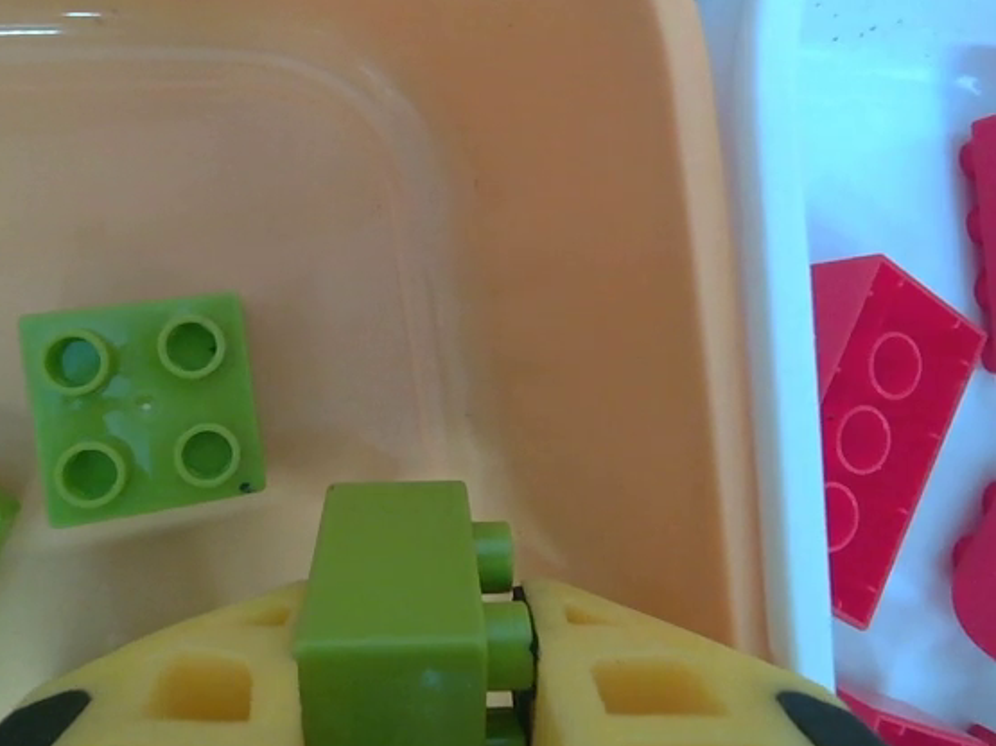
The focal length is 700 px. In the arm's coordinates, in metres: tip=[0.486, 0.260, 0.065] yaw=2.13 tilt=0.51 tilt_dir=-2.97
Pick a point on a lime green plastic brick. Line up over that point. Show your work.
Lime green plastic brick: at (388, 592)
Going straight down, the gripper lands at: (431, 614)
Error right in the image ≈ -0.009 m
Error up in the image ≈ 0.009 m
Image right, in the arm's axes = (cos(yaw), sin(yaw)) = (cos(2.13), sin(2.13)) = (-0.531, 0.848)
Image up, in the arm's axes = (-sin(yaw), cos(yaw)) = (-0.848, -0.531)
Move = error right × image right + error up × image up = -0.009 × (-0.531, 0.848) + 0.009 × (-0.848, -0.531) = (-0.003, -0.012) m
New position = tip + move = (0.486, 0.260) + (-0.003, -0.012) = (0.483, 0.248) m
Length of the move = √((-0.003)² + (-0.012)²) = 0.012 m
Lined up before the move (within 0.02 m)? 0.012 < 0.02, so yes
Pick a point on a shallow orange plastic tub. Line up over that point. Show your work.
Shallow orange plastic tub: at (388, 162)
Going straight down, the gripper lands at: (431, 614)
Error right in the image ≈ 0.000 m
Error up in the image ≈ 0.071 m
Image right, in the arm's axes = (cos(yaw), sin(yaw)) = (cos(2.13), sin(2.13)) = (-0.531, 0.848)
Image up, in the arm's axes = (-sin(yaw), cos(yaw)) = (-0.848, -0.531)
Move = error right × image right + error up × image up = 0.000 × (-0.531, 0.848) + 0.071 × (-0.848, -0.531) = (-0.060, -0.038) m
New position = tip + move = (0.486, 0.260) + (-0.060, -0.038) = (0.426, 0.222) m
Length of the move = √((-0.060)² + (-0.038)²) = 0.071 m
Lined up before the move (within 0.02 m)? 0.071 ≥ 0.02, so no
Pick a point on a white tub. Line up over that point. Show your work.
White tub: at (772, 286)
Going straight down, the gripper lands at: (431, 614)
Error right in the image ≈ 0.032 m
Error up in the image ≈ 0.042 m
Image right, in the arm's axes = (cos(yaw), sin(yaw)) = (cos(2.13), sin(2.13)) = (-0.531, 0.848)
Image up, in the arm's axes = (-sin(yaw), cos(yaw)) = (-0.848, -0.531)
Move = error right × image right + error up × image up = 0.032 × (-0.531, 0.848) + 0.042 × (-0.848, -0.531) = (-0.053, 0.005) m
New position = tip + move = (0.486, 0.260) + (-0.053, 0.005) = (0.433, 0.265) m
Length of the move = √((-0.053)² + 0.005²) = 0.053 m
Lined up before the move (within 0.02 m)? 0.053 ≥ 0.02, so no
